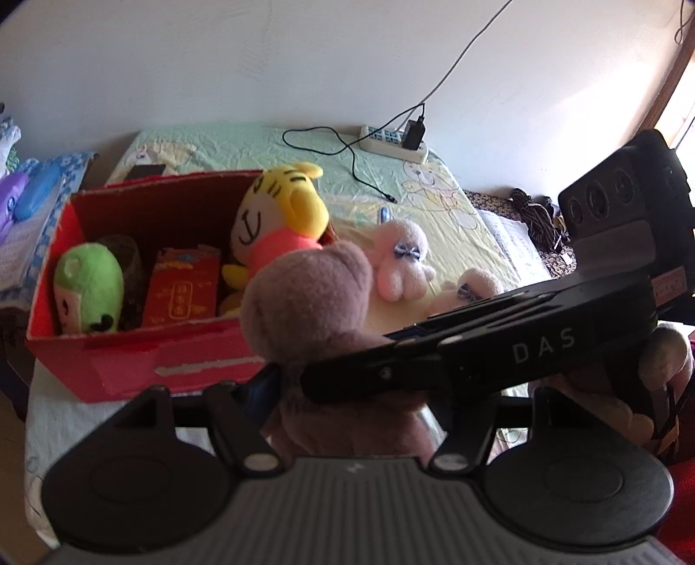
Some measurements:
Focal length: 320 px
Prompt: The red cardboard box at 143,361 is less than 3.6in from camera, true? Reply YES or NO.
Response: NO

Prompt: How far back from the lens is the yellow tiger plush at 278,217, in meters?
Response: 0.294m

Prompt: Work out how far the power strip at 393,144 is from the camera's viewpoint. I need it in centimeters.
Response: 72.2cm

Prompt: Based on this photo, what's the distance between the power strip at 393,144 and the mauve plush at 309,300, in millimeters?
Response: 697mm

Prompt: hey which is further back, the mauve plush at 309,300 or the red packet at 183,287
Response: the red packet

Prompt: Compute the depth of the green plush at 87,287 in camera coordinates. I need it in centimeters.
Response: 20.2cm

